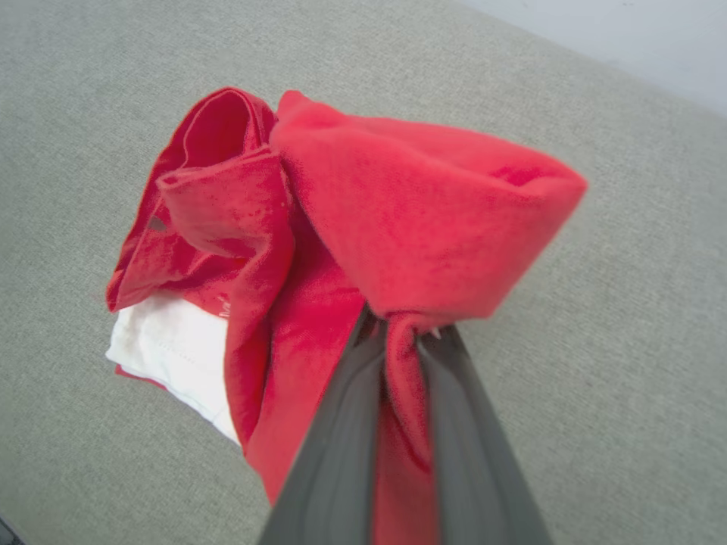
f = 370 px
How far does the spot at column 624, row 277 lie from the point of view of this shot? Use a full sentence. The distance from the camera to the spot at column 624, row 277 is 21 cm.
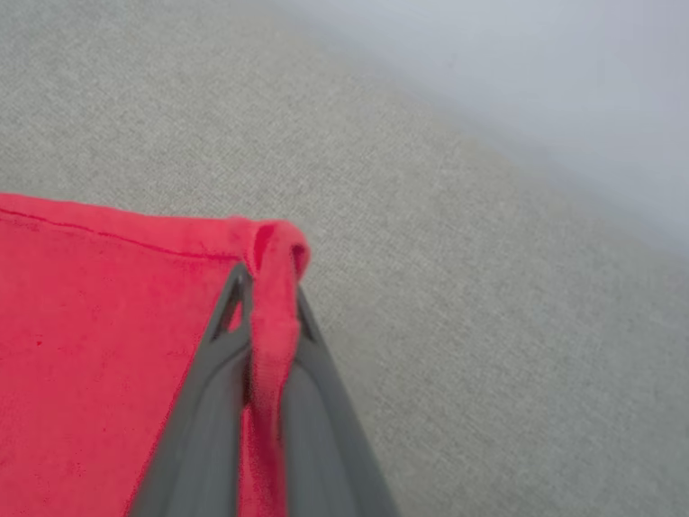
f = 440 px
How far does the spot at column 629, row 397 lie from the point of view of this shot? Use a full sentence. The distance from the camera to the spot at column 629, row 397 is 28 cm.
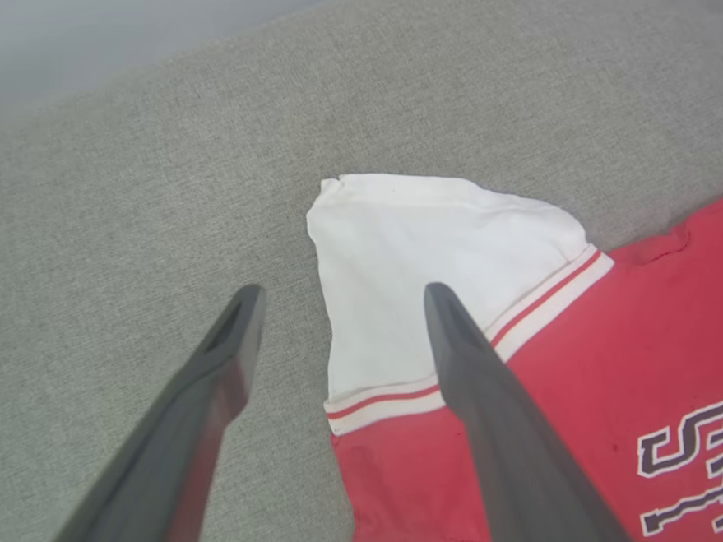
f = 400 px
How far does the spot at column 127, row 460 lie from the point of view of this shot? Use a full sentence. The distance from the camera to the spot at column 127, row 460 is 6 cm.
